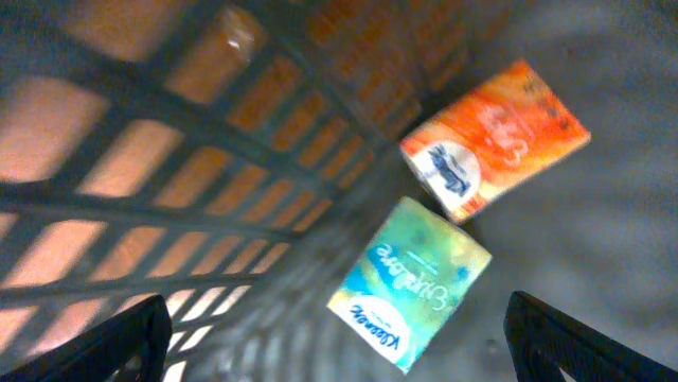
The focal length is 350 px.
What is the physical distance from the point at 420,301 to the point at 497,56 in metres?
0.147

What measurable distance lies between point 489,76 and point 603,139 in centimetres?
6.8

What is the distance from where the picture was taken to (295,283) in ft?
0.730

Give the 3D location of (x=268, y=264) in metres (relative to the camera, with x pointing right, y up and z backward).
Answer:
(-0.043, -0.044, -0.207)

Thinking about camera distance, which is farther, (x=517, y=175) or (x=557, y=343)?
(x=517, y=175)

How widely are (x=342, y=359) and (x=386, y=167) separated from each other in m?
0.119

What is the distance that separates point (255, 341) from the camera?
227 mm

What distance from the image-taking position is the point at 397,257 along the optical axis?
7.02 inches

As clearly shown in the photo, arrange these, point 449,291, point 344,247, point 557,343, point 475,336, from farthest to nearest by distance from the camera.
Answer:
1. point 344,247
2. point 475,336
3. point 449,291
4. point 557,343

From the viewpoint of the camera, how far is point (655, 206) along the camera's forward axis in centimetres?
17.0

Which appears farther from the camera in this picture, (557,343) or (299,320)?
(299,320)

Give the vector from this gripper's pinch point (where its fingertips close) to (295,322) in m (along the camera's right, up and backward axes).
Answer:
(-0.028, -0.050, -0.125)

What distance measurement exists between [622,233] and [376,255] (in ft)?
0.410

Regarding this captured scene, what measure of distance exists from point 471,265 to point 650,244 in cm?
9.0

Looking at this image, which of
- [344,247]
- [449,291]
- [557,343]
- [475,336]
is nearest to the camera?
[557,343]

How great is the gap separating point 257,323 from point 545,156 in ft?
0.643

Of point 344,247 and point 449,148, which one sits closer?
point 449,148

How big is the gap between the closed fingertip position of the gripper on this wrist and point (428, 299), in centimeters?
8.9

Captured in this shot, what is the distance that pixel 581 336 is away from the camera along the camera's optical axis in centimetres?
6.8

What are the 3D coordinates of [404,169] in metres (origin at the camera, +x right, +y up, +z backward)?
(0.039, 0.014, -0.210)

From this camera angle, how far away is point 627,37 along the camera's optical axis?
18.3 cm

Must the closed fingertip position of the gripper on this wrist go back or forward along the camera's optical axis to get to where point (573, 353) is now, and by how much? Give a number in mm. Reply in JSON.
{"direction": "back", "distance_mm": 29}

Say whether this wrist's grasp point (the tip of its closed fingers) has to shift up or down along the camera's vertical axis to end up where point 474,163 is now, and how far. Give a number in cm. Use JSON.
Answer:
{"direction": "up", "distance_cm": 4.8}

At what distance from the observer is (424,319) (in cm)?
16.9

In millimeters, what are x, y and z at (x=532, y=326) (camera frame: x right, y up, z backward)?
(45, -32, -81)

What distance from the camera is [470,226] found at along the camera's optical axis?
195mm

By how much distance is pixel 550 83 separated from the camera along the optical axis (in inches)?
7.51
